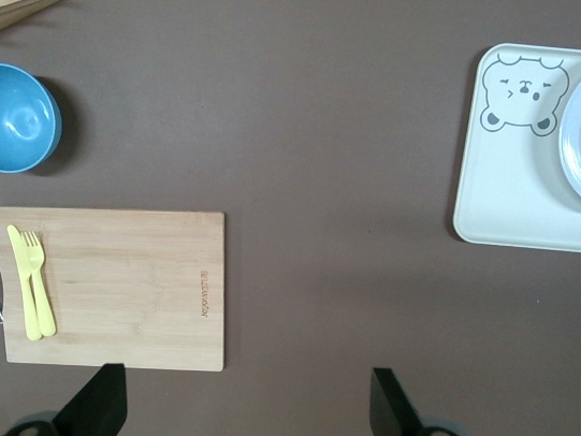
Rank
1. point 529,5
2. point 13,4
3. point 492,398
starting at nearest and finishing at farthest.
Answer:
point 13,4
point 529,5
point 492,398

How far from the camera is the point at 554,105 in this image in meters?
0.580

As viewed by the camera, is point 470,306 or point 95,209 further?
point 470,306

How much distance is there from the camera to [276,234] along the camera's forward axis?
1.952 feet

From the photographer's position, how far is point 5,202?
57.9cm

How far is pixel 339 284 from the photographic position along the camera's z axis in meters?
0.607

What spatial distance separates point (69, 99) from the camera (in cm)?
56.3

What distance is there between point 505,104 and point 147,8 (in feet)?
1.628

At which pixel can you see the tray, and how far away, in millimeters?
[518,186], 592 millimeters

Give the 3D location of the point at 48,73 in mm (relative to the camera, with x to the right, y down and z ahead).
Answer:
(-329, -197, 558)

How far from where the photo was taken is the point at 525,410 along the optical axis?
0.639m

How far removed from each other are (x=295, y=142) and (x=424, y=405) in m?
0.444

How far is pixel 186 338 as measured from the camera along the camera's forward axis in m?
0.601

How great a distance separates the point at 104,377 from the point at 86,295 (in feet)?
1.694

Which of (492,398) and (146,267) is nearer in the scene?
(146,267)

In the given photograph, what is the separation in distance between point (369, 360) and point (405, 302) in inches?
4.07

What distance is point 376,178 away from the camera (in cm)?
58.8

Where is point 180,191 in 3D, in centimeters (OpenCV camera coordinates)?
(-15.4, -3.7, 58.3)
